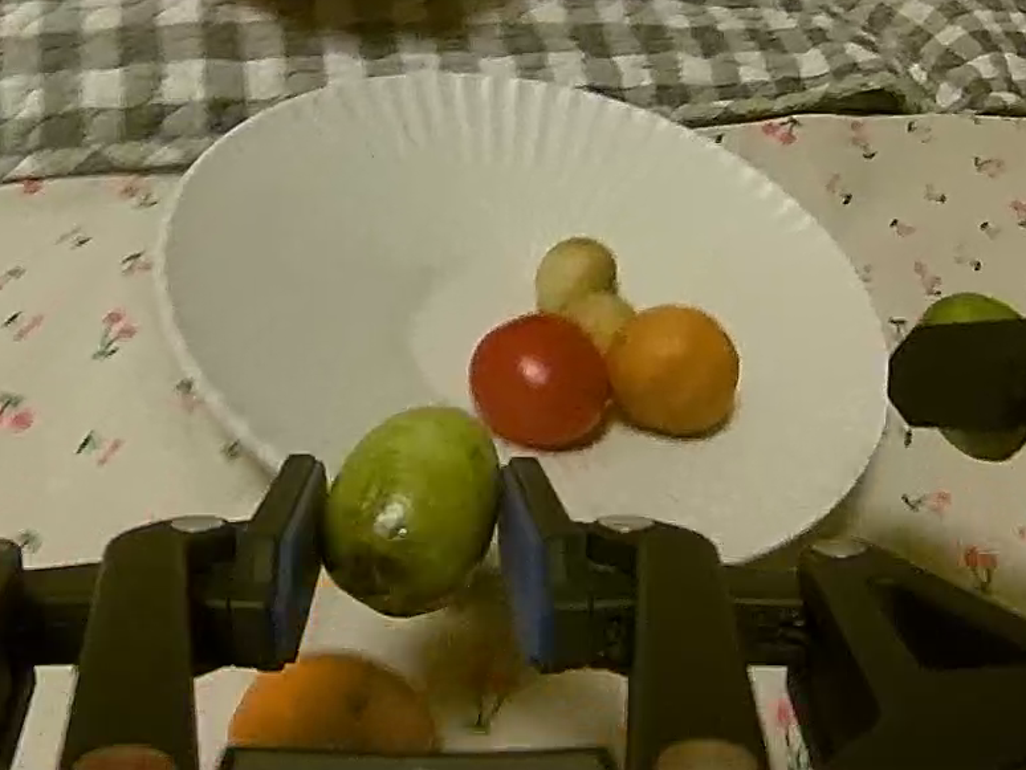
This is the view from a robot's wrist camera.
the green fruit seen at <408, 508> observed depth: 13.6 centimeters
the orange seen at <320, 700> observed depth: 17.2 centimeters
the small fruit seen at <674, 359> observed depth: 24.6 centimeters
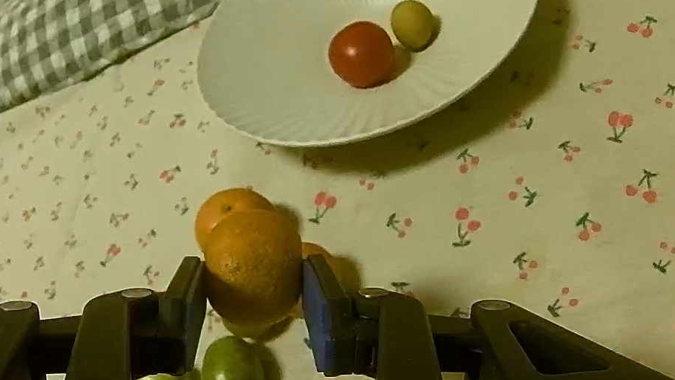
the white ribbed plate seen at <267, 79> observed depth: 32.5 centimeters
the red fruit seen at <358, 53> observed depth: 28.8 centimeters
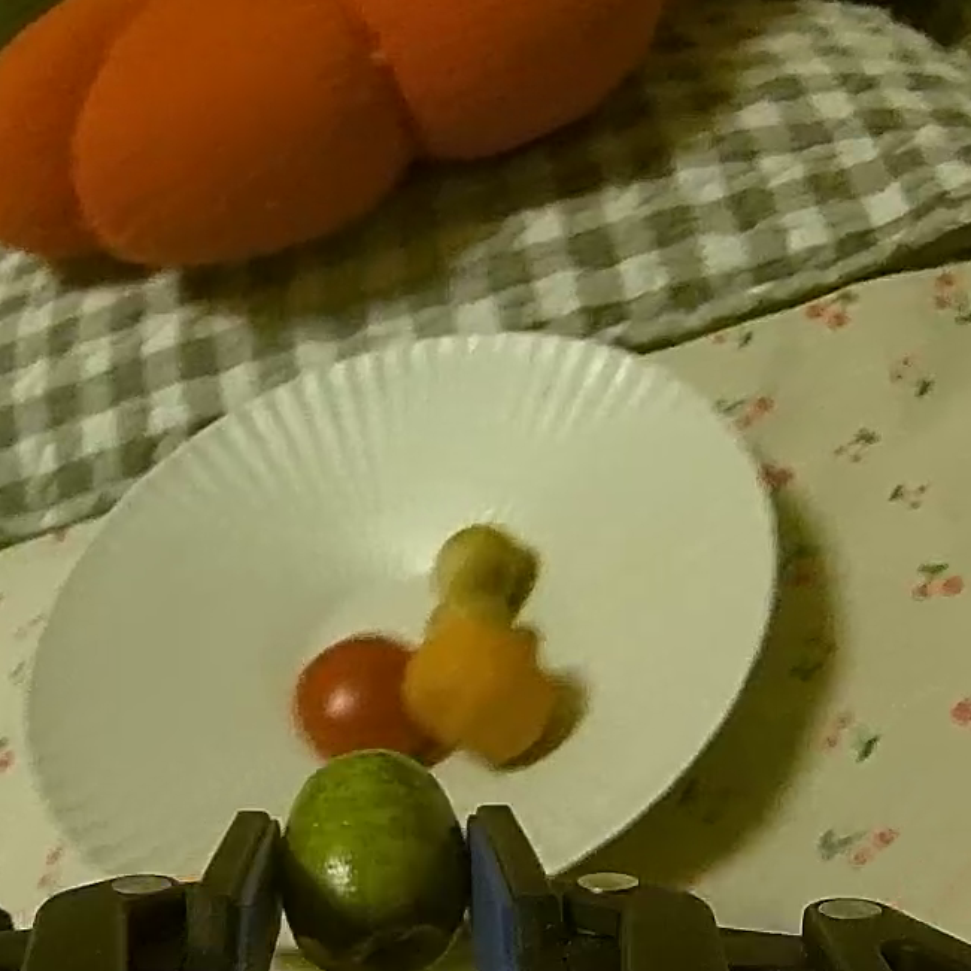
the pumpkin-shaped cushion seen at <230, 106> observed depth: 35.2 centimeters
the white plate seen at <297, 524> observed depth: 34.9 centimeters
